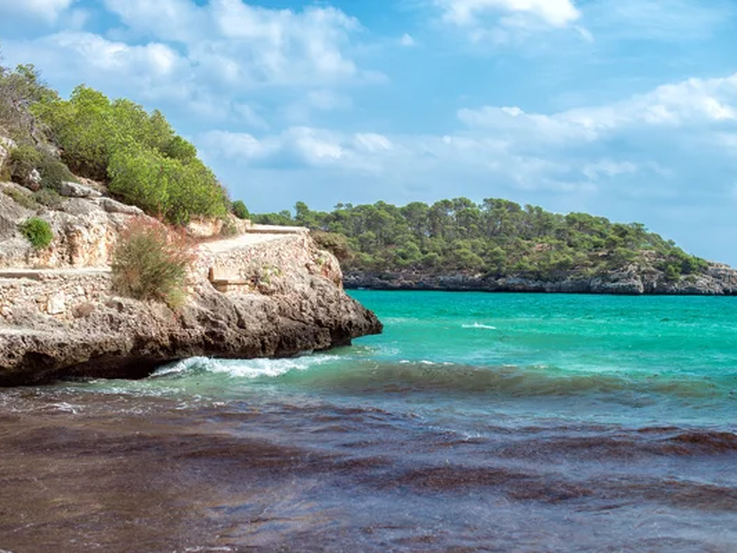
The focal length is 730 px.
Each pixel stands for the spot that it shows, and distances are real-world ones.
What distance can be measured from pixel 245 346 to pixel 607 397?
28.2ft

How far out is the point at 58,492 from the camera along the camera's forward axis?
7.25 meters

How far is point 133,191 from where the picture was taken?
23.4m

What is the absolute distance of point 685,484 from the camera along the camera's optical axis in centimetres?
819

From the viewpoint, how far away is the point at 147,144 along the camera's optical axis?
30.8 meters

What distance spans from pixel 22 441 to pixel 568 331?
2712 centimetres

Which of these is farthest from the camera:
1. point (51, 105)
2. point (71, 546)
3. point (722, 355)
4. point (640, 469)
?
point (51, 105)

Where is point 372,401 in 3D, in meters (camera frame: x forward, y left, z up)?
(13.55, -0.08, -2.34)

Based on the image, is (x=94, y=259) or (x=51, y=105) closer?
(x=94, y=259)

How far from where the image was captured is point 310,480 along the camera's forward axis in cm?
801

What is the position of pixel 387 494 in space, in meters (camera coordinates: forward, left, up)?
(7.58, -0.20, -2.28)

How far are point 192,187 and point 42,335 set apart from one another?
1219 centimetres

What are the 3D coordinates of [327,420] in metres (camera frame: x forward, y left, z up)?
(11.34, 0.65, -2.26)

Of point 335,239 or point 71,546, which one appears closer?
point 71,546

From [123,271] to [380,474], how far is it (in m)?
9.19

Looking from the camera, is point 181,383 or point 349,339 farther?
point 349,339

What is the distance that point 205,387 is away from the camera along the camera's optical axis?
45.9 ft

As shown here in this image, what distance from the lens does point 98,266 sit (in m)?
17.2

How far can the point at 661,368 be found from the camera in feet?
63.1

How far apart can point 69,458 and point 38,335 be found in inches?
200

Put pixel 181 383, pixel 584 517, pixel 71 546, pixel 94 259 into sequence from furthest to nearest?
pixel 94 259
pixel 181 383
pixel 584 517
pixel 71 546

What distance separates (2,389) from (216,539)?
8.42m

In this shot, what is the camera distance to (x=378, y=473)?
8.34 metres
